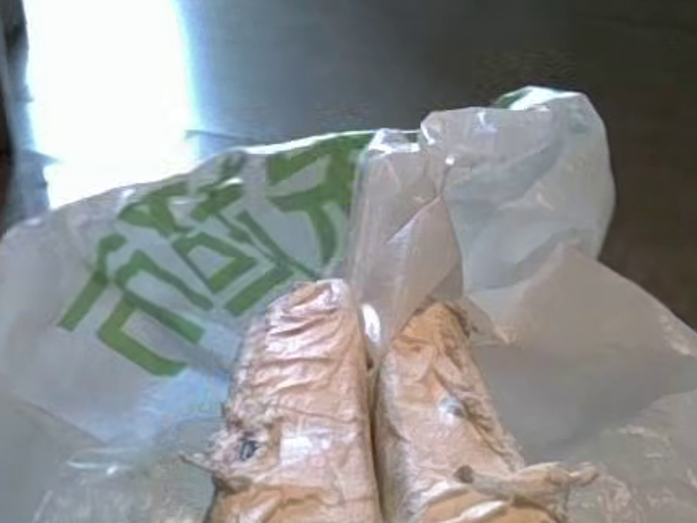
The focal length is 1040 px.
How far from the camera would you say pixel x=364, y=89 is?
a. 1.19 m
b. 1.68 m
Answer:
b
Which one is closer to the lens, pixel x=654, y=250 or pixel x=681, y=133, in this image?
a. pixel x=654, y=250
b. pixel x=681, y=133
Answer:
a
What's the depth to pixel x=633, y=81?
a. 1.75 m
b. 0.98 m
Answer:
a
What's the camera's distance to pixel x=595, y=38?
a. 1.88 m
b. 7.69 m
c. 15.55 m
d. 3.80 m
Answer:
a
